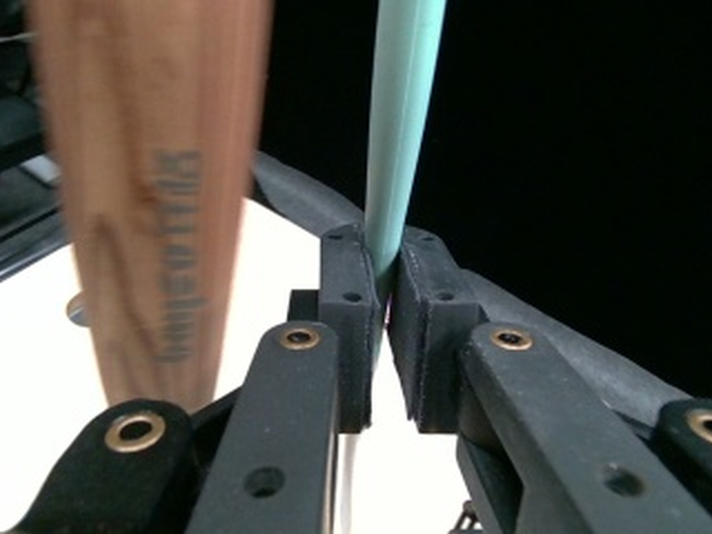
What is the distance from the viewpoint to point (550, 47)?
42.82 inches

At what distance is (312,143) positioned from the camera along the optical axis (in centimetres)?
162.5

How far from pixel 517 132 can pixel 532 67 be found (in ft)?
0.520

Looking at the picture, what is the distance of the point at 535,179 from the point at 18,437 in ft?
4.014

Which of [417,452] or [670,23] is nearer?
[417,452]

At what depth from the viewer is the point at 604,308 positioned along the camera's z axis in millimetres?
1398

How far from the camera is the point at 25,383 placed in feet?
1.294

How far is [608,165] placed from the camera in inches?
46.02

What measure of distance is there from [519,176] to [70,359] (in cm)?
115.8

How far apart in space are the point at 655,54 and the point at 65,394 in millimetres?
1178

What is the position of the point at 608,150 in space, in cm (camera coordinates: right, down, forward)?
(59.6, -27.6, 115.0)

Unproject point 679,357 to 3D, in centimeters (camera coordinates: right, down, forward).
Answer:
(91.0, 25.4, 137.0)

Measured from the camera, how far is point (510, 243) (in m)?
1.420

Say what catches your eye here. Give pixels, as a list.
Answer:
- spatula (403,123)

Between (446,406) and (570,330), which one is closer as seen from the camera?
(446,406)

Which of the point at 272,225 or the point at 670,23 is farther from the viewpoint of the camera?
the point at 670,23

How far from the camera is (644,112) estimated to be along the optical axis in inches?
41.99

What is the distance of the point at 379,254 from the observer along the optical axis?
3.98 inches
